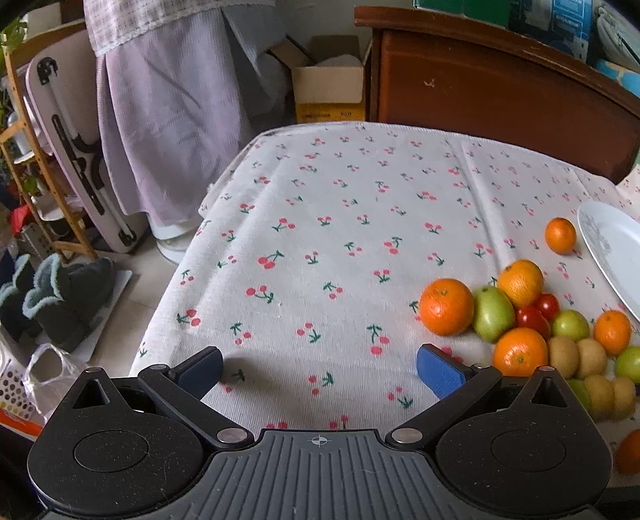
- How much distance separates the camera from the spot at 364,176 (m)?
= 0.270
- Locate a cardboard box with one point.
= 328,88
